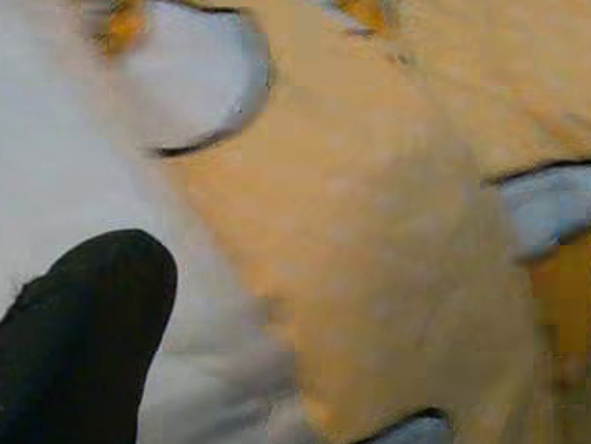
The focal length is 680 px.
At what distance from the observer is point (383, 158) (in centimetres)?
36.5

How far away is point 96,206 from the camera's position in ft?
1.32

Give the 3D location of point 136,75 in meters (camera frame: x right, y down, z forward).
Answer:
(-0.097, -0.089, 0.416)

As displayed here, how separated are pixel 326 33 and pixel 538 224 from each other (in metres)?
0.17

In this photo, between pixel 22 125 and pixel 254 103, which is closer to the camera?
pixel 254 103

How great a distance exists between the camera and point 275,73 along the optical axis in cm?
39.0

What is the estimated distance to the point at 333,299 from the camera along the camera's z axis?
13.56 inches

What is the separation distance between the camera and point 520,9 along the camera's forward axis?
0.45 m

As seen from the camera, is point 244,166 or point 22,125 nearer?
point 244,166

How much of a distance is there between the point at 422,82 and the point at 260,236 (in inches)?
5.70

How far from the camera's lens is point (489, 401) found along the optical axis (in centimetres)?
38.5

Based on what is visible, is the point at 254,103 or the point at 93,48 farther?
the point at 93,48

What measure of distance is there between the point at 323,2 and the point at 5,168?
0.24m

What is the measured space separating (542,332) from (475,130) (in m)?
0.13

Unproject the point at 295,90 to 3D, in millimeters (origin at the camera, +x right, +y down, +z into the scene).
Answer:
(0, -74, 383)

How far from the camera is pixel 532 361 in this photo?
39.3 cm

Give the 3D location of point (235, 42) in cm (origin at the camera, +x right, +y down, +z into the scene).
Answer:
(-3.6, -10.8, 40.6)

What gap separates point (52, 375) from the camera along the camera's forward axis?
0.216 feet

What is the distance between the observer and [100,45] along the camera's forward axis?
44.9 cm

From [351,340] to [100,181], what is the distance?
7.28 inches

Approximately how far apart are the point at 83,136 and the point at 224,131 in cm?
12.0
